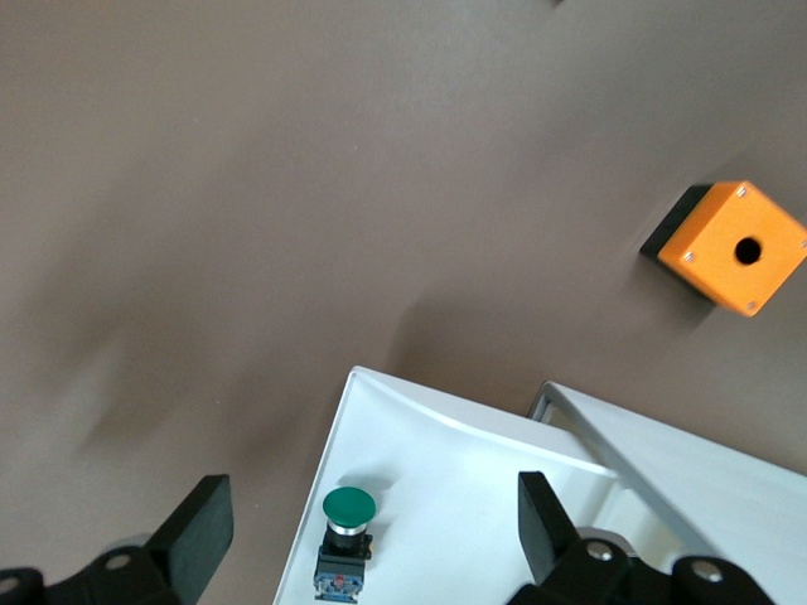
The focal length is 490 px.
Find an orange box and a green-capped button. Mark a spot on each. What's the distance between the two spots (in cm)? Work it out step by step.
Orange box: at (724, 238), depth ≈ 35.7 cm
Green-capped button: at (348, 507), depth ≈ 34.7 cm
Offset in the image plane ≈ 33.7 cm
Depth offset = 35.7 - 34.7 = 1.0 cm
Total distance = sqrt(offset in the image plane^2 + depth offset^2) = sqrt(33.7^2 + 1.0^2) = 33.7 cm
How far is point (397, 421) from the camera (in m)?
0.36
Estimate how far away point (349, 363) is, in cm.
43.6
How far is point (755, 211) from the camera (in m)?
0.35
